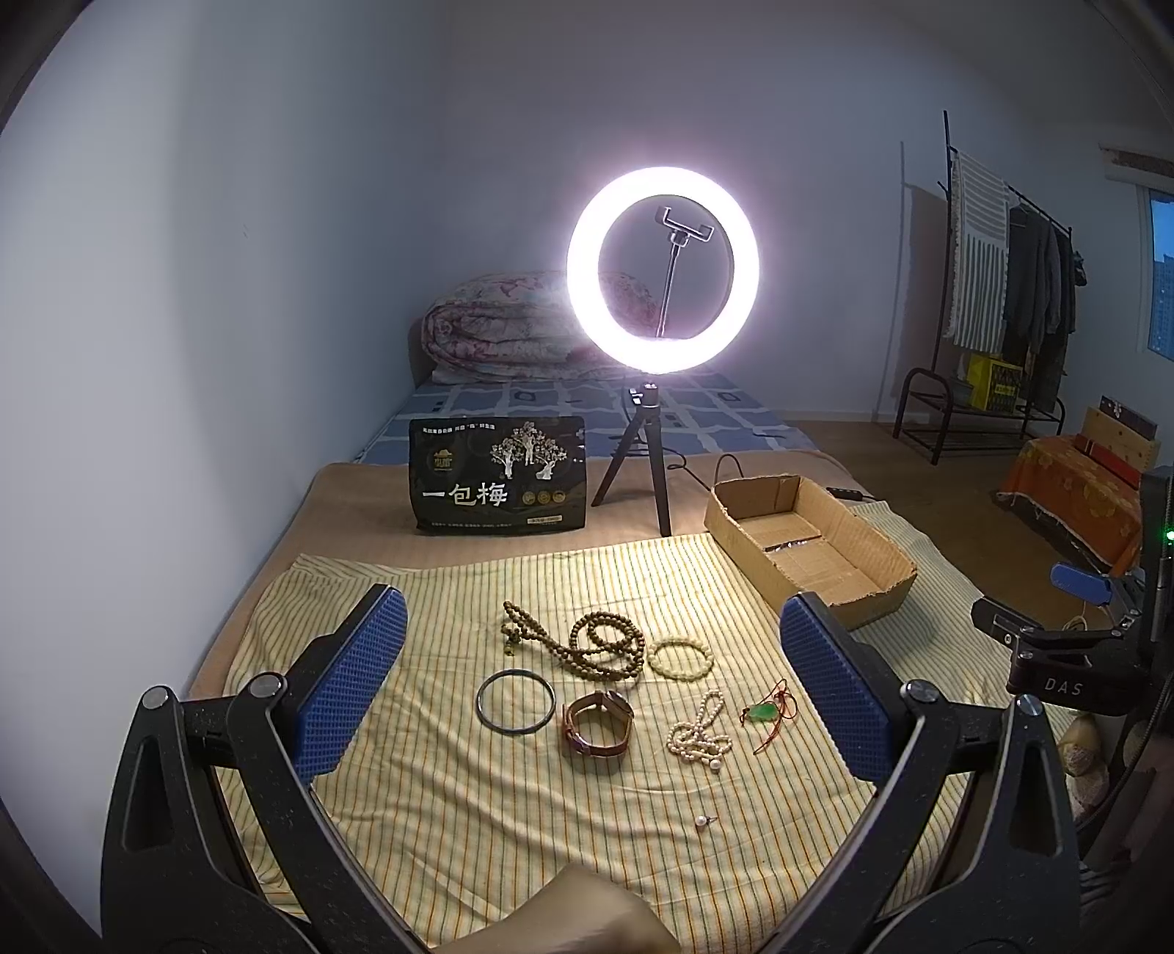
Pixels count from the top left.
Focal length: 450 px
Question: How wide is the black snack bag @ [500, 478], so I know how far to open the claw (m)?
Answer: About 0.154 m

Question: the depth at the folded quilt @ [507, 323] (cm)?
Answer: About 126.4 cm

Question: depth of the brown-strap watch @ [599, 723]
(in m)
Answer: About 0.336 m

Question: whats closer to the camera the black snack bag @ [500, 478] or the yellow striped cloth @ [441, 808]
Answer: The yellow striped cloth

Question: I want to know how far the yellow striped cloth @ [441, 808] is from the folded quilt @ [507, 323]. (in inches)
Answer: About 47.9 in

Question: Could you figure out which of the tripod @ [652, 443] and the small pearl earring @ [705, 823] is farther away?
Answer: The tripod

